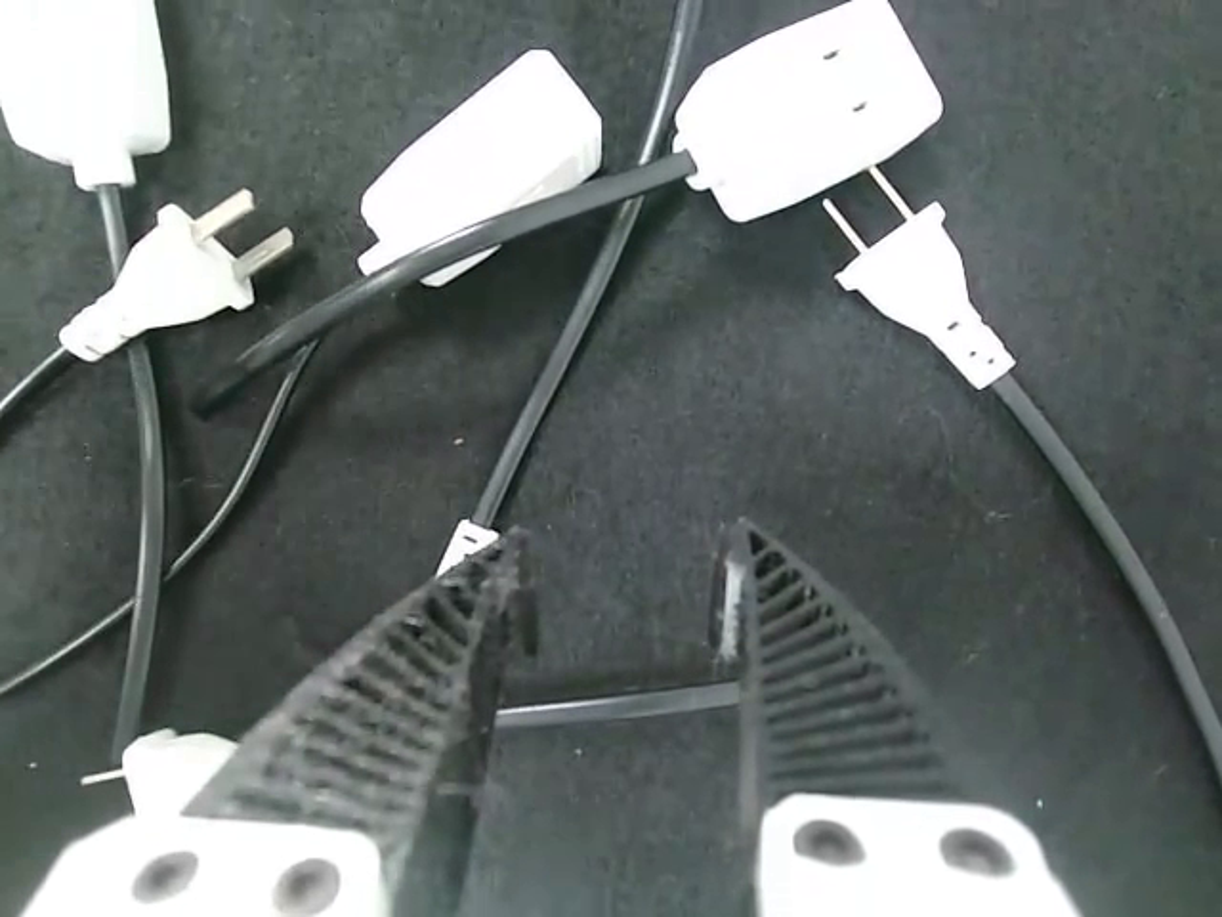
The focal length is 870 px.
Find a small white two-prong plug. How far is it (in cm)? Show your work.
Pixel: (909, 276)
Edges: (892, 319), (952, 240)
Apparent size = √((952 − 892)² + (319 − 240)²) = 99 px
True size ≈ 2.0 cm
Distance = focal length × true size ÷ apparent size = 870 × 2.0 ÷ 99 = 17.6 cm
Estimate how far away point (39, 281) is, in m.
0.196
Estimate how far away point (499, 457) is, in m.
0.193
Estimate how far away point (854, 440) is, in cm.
19.2
